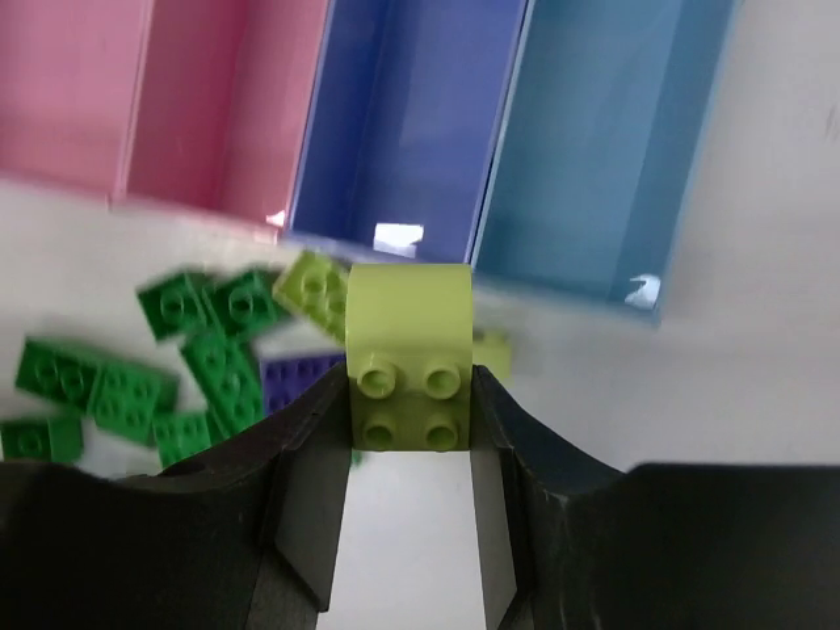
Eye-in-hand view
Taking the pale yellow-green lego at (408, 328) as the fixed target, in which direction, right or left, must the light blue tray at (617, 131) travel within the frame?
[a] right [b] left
b
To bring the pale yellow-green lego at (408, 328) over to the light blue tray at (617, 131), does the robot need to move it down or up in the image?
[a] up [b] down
a
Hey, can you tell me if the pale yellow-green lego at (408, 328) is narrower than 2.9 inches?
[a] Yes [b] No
a
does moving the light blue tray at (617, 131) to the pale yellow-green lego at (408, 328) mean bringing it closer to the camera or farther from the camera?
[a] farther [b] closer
b
